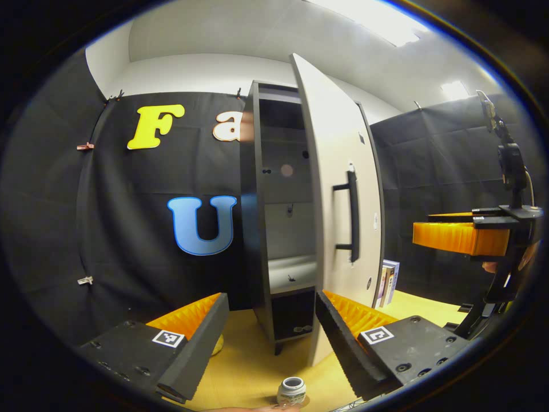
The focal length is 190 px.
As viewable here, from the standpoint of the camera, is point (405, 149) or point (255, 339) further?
point (405, 149)

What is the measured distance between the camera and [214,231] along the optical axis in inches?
31.65

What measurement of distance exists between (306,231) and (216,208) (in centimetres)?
42.1

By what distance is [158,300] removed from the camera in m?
0.653

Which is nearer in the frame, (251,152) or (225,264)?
(251,152)

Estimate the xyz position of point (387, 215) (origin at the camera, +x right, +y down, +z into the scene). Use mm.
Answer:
(890, 82, 1245)

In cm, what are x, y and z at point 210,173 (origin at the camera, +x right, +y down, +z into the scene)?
(-30.3, -17.6, 82.2)

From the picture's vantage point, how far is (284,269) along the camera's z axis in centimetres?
56.0

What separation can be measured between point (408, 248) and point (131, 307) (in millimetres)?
1802

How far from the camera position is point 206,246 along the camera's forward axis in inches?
30.79

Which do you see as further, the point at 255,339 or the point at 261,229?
the point at 255,339

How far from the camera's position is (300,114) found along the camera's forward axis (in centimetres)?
56.5

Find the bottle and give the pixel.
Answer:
(292,391)

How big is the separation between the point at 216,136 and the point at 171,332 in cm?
95.2

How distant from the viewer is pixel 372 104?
5.564 ft

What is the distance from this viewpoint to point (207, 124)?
2.730 feet

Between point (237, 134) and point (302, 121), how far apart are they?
0.404 metres

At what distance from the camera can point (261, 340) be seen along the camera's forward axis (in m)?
0.522
